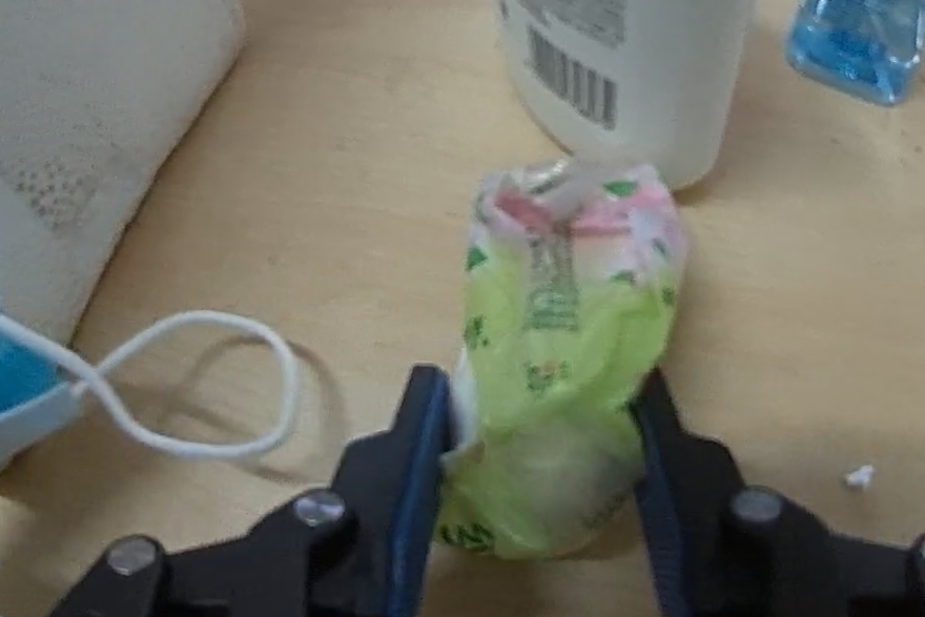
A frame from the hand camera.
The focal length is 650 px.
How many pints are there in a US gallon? Eight pints
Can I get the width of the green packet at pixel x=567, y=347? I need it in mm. 32
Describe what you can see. A gripper's dark jaws are around a crumpled green and pink packet, with a white container, a clear blue item and a white loop of cord nearby.
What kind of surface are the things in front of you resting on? They are on a light wooden surface.
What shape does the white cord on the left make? A rounded loop
